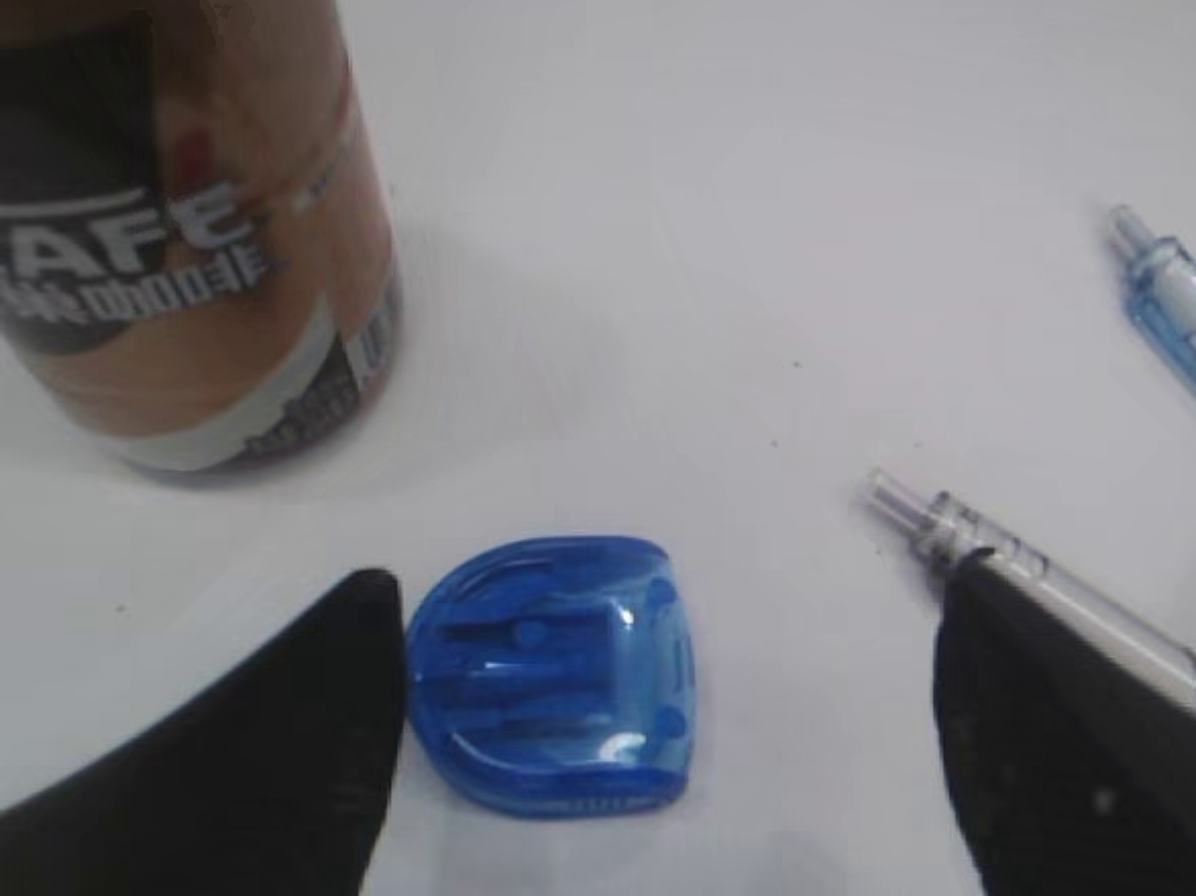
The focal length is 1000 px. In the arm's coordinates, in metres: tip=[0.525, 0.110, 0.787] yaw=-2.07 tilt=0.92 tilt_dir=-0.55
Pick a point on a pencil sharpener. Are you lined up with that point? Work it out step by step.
Pencil sharpener: pixel (551, 673)
Where the gripper would land if lowered straight down: (657, 684)
Error right in the picture ≈ -0.015 m
Error up in the picture ≈ 0.001 m
Picture right, in the arm's axes = (cos(yaw), sin(yaw)) = (cos(-2.07), sin(-2.07)) = (-0.479, -0.878)
Picture up, in the arm's axes = (-sin(yaw), cos(yaw)) = (0.878, -0.479)
Move = error right × picture right + error up × picture up = -0.015 × (-0.479, -0.878) + 0.001 × (0.878, -0.479) = (0.008, 0.013) m
New position = tip + move = (0.525, 0.110) + (0.008, 0.013) = (0.533, 0.123) m
Length of the move = √(0.008² + 0.013²) = 0.015 m
Lined up (within 0.02 m)? 0.015 < 0.02, so yes
